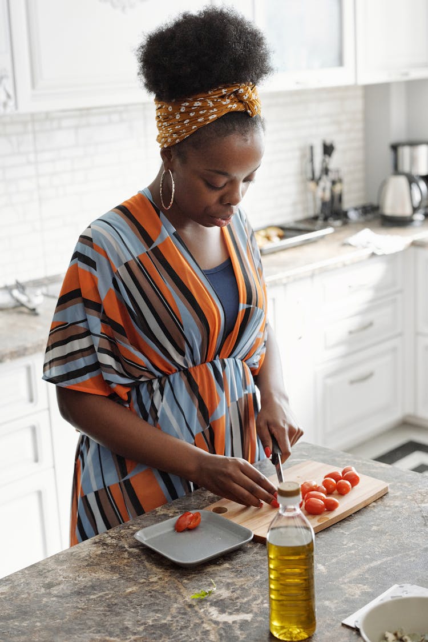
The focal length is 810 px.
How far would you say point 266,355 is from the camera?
1852 mm

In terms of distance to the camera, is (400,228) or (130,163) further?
(400,228)

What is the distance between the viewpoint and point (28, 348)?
8.04 ft

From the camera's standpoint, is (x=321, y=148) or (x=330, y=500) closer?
(x=330, y=500)

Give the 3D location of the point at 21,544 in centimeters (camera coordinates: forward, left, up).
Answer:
(256, 60, -70)

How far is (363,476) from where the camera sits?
1.53 m

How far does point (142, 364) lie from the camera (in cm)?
155

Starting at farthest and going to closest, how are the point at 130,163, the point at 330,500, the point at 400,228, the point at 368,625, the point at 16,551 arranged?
the point at 400,228, the point at 130,163, the point at 16,551, the point at 330,500, the point at 368,625

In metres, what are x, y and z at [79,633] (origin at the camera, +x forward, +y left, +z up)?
(1.11, 0.18, -0.43)

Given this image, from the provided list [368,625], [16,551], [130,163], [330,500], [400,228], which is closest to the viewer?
[368,625]

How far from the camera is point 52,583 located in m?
1.25

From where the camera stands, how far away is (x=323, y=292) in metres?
3.53

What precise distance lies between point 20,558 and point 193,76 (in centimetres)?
172

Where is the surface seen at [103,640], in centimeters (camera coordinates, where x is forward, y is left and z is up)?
(110, 15, -43)

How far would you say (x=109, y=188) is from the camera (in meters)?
3.37

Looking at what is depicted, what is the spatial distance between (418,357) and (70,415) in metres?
2.84

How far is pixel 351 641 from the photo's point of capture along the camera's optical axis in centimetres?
107

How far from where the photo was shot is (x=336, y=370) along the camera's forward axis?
3744 mm

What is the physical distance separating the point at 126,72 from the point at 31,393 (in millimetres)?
1197

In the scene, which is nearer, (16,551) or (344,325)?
(16,551)

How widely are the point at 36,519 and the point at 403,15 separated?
3.00 meters

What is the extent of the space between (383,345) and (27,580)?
2.93 meters

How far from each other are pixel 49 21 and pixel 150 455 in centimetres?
170
